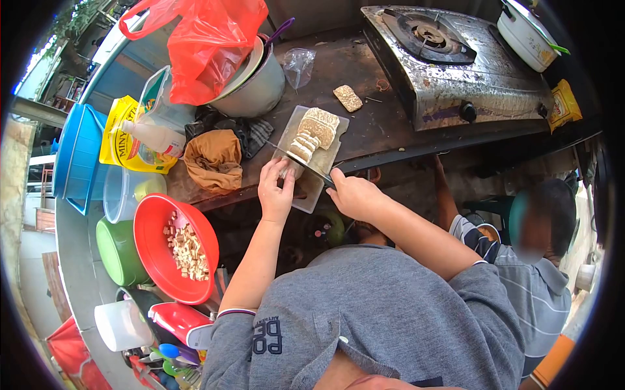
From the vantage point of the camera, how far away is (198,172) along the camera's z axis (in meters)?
0.440

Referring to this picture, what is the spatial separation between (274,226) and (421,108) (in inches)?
14.79

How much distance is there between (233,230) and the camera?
3.751 ft

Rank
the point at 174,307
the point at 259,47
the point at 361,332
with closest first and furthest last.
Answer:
the point at 361,332 < the point at 259,47 < the point at 174,307

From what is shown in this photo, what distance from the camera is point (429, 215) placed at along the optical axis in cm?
113.0

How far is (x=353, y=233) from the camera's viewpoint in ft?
3.991

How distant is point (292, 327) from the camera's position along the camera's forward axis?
199 millimetres

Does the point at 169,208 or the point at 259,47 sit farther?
the point at 169,208

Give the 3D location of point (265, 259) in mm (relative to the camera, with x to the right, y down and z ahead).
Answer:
(-73, 114, 363)

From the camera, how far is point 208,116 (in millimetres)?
464

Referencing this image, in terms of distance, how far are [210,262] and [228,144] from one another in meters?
0.280

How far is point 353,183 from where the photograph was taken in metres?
0.343

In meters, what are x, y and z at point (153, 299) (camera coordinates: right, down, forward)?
(-0.565, 0.374, 0.516)

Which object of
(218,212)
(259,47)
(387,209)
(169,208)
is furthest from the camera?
(218,212)

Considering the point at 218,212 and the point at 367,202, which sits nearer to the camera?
the point at 367,202

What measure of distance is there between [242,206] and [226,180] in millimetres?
752

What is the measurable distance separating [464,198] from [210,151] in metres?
1.572

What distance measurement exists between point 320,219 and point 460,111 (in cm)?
86.8

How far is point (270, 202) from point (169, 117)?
0.392m

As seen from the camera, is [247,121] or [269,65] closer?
[269,65]

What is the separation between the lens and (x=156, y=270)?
0.496 meters

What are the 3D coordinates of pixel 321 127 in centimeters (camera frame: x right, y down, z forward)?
(3.8, -15.8, 41.9)

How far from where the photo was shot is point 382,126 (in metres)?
0.419
